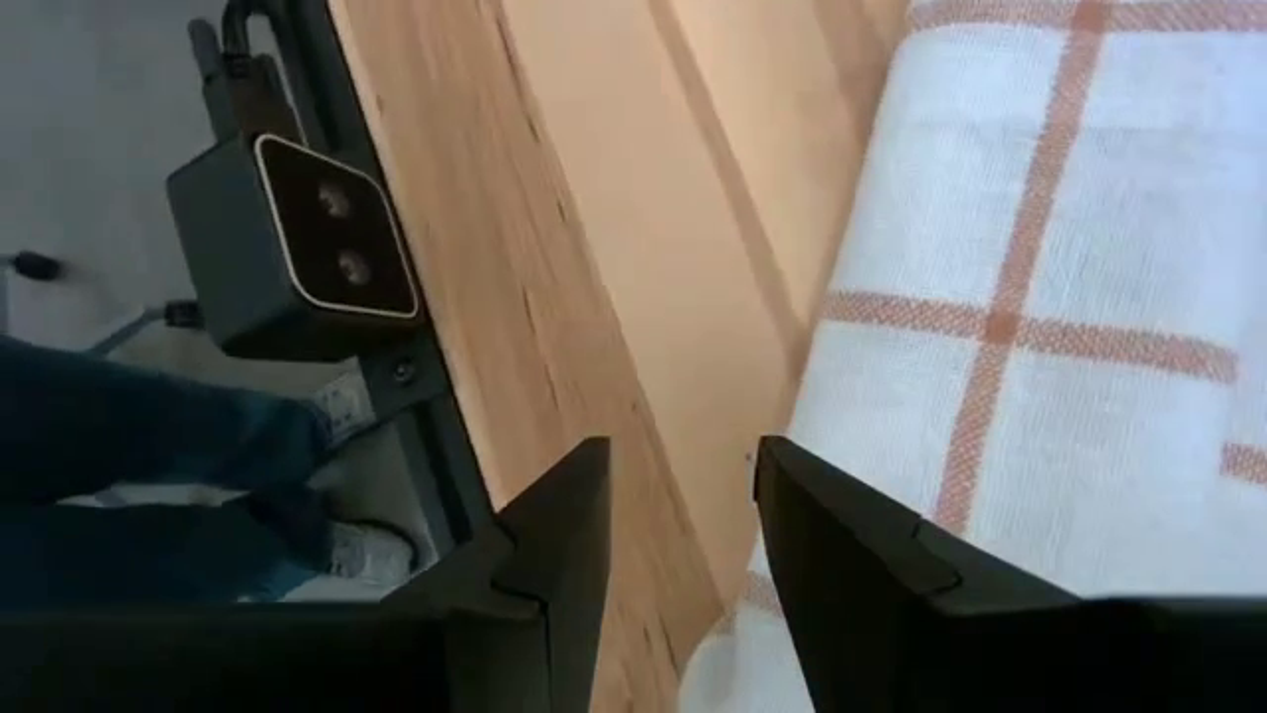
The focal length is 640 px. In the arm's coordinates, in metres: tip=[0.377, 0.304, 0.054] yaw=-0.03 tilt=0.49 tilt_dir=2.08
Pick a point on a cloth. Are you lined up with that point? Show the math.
Cloth: at (1036, 385)
Going straight down, the gripper lands at: (730, 445)
Offset right in the image ≈ 0.070 m
Offset up in the image ≈ 0.015 m
Image right, in the arm's axes = (cos(yaw), sin(yaw)) = (cos(-0.03), sin(-0.03)) = (1.000, -0.030)
Image up, in the arm's axes = (-sin(yaw), cos(yaw)) = (0.030, 1.000)
Move = offset right · image right + offset up · image up = 0.070 · (1.000, -0.030) + 0.015 · (0.030, 1.000) = (0.070, 0.013) m
Target = tip + move = (0.377, 0.304) + (0.070, 0.013) = (0.447, 0.317) m
Length of the move = √(0.070² + 0.013²) = 0.071 m
Lined up (within 0.02 m)? 0.071 ≥ 0.02, so no
